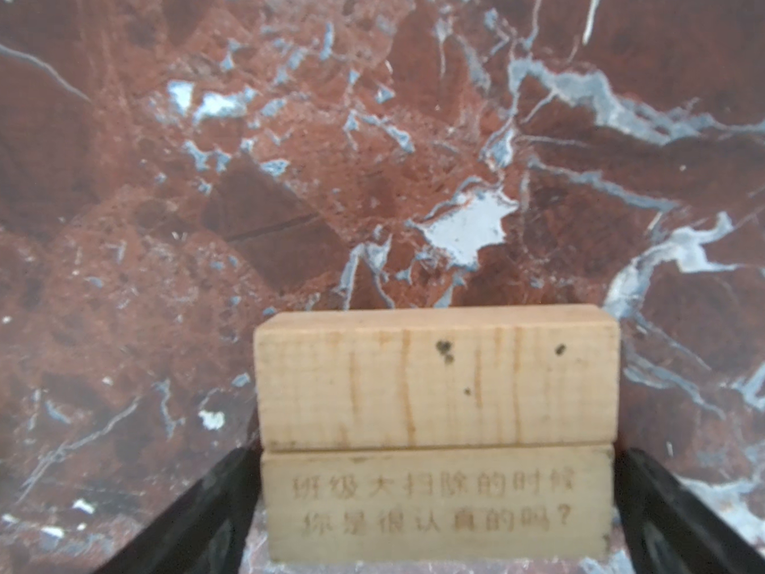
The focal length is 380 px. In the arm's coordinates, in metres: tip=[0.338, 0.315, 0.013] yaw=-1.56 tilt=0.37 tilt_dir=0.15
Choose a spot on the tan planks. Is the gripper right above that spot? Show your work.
Tan planks: at (435, 382)
Spot straight below the gripper: (428, 467)
Offset right in the image: about 0.002 m
Offset up in the image: about 0.025 m
Image right, in the arm's axes = (cos(yaw), sin(yaw)) = (cos(-1.56), sin(-1.56)) = (0.011, -1.000)
Image up, in the arm's axes = (-sin(yaw), cos(yaw)) = (1.000, 0.011)
Move = offset right * image right + offset up * image up = 0.002 * (0.011, -1.000) + 0.025 * (1.000, 0.011) = (0.025, -0.002) m
Goal = tip + move = (0.338, 0.315) + (0.025, -0.002) = (0.363, 0.313) m
Length of the move = sqrt(0.025^2 + (-0.002)^2) = 0.025 m
Lined up (within 0.02 m)? 0.025 >= 0.02, so no
